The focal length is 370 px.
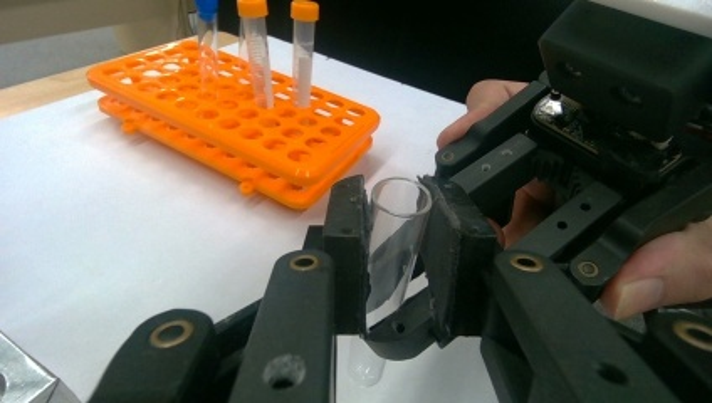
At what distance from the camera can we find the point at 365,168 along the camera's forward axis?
0.350 metres

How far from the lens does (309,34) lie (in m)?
0.289

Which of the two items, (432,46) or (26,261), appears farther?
(432,46)

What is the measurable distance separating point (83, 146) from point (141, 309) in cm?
18.9

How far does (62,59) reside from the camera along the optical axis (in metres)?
1.368

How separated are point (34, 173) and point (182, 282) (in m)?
0.169

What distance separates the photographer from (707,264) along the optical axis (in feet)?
0.341

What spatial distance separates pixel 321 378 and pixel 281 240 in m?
0.228

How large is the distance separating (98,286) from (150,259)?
3.2cm

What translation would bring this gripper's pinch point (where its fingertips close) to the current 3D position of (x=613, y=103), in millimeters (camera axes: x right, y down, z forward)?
(76, -35, 9)

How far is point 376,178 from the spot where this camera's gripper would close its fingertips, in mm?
231

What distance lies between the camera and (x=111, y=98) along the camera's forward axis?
1.113 ft

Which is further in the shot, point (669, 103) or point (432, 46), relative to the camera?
point (432, 46)

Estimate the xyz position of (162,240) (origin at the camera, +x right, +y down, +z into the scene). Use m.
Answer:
(-0.136, 0.028, 0.255)

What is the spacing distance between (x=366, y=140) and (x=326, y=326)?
0.295 metres

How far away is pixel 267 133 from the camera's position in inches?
11.18

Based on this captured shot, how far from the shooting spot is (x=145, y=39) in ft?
5.150

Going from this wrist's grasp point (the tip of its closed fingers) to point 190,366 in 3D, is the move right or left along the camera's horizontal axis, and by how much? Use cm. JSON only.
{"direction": "left", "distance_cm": 3.4}

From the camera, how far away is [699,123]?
0.365ft

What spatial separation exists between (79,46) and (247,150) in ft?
5.228

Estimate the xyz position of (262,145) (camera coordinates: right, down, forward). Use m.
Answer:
(-0.070, -0.042, 0.273)

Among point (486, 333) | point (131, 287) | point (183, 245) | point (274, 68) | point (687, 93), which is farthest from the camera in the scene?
point (274, 68)

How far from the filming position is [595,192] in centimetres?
11.6

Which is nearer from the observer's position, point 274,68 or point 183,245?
point 183,245

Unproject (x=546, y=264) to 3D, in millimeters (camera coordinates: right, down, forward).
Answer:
(38, 13, 72)

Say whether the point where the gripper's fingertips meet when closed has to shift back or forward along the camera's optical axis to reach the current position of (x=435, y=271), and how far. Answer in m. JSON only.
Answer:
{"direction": "back", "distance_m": 0.019}

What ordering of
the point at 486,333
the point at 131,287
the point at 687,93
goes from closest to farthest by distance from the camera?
the point at 486,333 < the point at 687,93 < the point at 131,287
